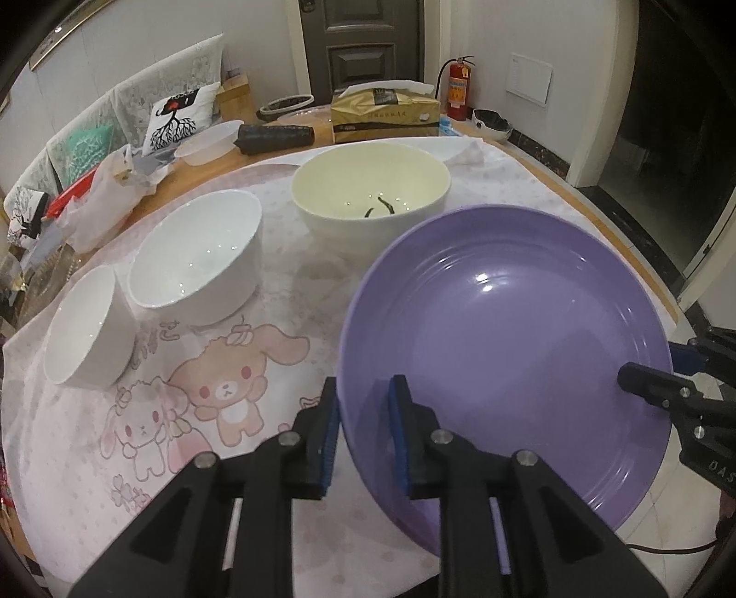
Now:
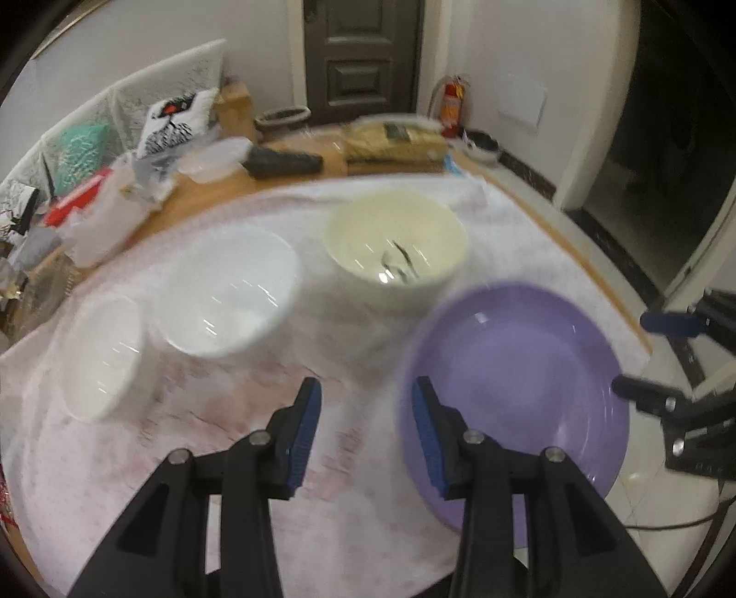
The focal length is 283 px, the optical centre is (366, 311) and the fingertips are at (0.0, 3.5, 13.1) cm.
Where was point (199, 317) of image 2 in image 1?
[171, 280]
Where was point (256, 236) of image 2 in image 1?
[229, 196]
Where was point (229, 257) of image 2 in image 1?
[202, 218]
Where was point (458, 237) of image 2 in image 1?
[440, 178]
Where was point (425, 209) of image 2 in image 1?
[406, 156]
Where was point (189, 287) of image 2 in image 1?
[162, 250]
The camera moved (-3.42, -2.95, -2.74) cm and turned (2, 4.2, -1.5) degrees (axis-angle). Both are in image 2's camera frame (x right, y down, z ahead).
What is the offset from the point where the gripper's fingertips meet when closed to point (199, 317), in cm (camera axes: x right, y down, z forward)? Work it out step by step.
Match in image 1: (171, 280)
Lens distortion: too large to triangulate
Depth by eye ≈ 21.8 cm
Right of the camera ≈ -14.8 cm
Down from the camera ≈ 0.5 cm
From the fingertips = (right, down, depth) - fingertips = (-14.8, 0.5, 21.8) - (0.0, 3.5, 13.1) = (-14.8, -3.0, 8.7) cm
Between the fingers? no
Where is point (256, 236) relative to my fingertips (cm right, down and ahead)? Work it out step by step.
Match in image 1: (229, 196)
Lens distortion: too large to triangulate
Depth by eye ≈ 22.2 cm
Right of the camera ≈ -9.4 cm
Down from the camera ≈ -6.4 cm
From the fingertips = (right, down, depth) - fingertips = (-9.4, -6.4, 22.2) - (0.0, 3.5, 13.1) = (-9.4, -9.9, 9.1) cm
Between the fingers? no
